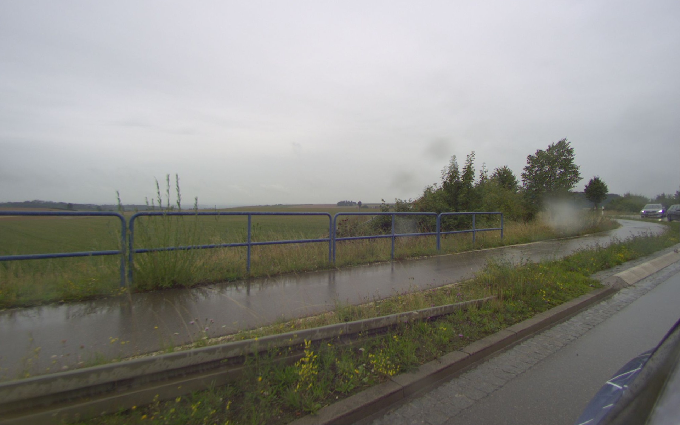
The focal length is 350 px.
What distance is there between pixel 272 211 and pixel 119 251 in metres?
2.68

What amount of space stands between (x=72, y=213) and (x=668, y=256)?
14.5m

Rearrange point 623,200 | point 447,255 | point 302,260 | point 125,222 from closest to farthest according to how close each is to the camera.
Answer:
1. point 125,222
2. point 302,260
3. point 447,255
4. point 623,200

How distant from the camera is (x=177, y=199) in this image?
589 centimetres

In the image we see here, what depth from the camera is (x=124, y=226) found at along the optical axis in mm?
5394

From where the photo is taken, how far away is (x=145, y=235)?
5.52 m

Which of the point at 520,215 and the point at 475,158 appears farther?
the point at 520,215

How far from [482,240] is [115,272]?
36.1ft

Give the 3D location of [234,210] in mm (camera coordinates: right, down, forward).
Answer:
(-1862, 45, 6480)

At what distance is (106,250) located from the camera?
5.27 metres

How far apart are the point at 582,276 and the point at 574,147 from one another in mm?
24286

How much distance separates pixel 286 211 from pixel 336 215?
134cm

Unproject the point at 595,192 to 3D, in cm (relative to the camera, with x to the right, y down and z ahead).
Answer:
(4252, -253, 5738)

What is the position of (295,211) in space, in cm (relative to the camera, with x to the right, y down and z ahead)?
(-83, 6, 731)

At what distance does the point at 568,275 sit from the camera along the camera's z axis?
6950 mm

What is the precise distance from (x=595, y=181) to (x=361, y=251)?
213 ft

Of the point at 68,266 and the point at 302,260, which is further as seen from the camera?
the point at 302,260

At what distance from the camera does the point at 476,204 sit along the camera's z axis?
55.1 ft

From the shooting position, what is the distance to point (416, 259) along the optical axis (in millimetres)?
9634

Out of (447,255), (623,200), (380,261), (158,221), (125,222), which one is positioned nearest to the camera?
(125,222)

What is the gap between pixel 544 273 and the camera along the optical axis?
23.3 ft

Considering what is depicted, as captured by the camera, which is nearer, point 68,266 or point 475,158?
point 68,266

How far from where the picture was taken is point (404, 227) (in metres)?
16.9
